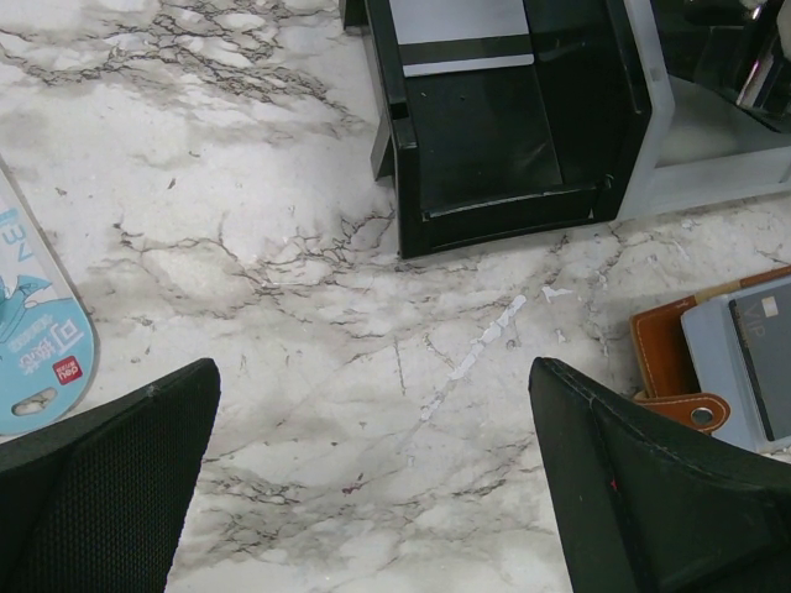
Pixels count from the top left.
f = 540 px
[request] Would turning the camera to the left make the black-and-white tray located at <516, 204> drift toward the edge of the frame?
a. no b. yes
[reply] b
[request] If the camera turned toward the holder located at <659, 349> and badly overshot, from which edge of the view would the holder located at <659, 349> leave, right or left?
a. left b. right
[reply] a
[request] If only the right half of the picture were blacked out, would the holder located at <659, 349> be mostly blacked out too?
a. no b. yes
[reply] b
